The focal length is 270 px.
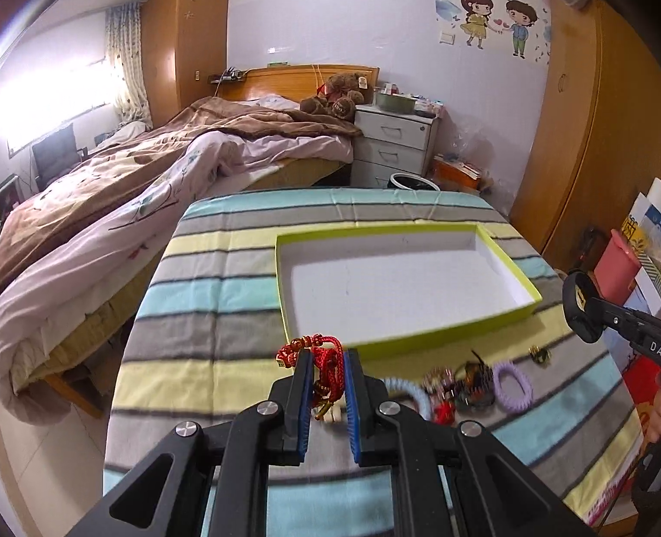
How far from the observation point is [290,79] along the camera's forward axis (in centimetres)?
161.2

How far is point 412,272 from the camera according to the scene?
29.8cm

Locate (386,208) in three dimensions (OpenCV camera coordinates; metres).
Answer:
(0.092, -0.098, 0.420)

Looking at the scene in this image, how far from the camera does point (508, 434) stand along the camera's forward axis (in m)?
0.15

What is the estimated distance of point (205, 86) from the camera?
175.6 cm

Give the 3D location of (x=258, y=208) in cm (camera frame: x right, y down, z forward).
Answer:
(-11.2, -9.5, 40.0)

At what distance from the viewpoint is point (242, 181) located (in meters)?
0.81

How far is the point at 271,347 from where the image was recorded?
21.4 centimetres

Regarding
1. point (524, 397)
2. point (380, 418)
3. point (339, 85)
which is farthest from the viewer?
point (339, 85)

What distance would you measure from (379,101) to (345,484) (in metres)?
1.44

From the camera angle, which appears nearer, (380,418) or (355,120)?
(380,418)

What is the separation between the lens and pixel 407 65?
4.231 ft

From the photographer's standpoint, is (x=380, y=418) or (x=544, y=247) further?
(x=544, y=247)

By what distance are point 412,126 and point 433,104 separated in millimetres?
367

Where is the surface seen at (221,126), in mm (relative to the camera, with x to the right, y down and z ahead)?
(-393, -525, 814)

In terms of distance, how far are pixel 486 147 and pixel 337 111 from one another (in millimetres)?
952

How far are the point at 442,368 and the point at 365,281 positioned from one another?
122mm

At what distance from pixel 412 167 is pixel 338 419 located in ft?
4.37

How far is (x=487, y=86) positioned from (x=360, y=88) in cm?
79.4

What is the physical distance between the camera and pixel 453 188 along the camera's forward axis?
4.583ft

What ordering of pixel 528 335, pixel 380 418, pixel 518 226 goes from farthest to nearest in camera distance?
pixel 518 226 > pixel 528 335 > pixel 380 418

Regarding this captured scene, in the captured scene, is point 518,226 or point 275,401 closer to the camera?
point 275,401

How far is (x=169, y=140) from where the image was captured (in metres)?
1.17
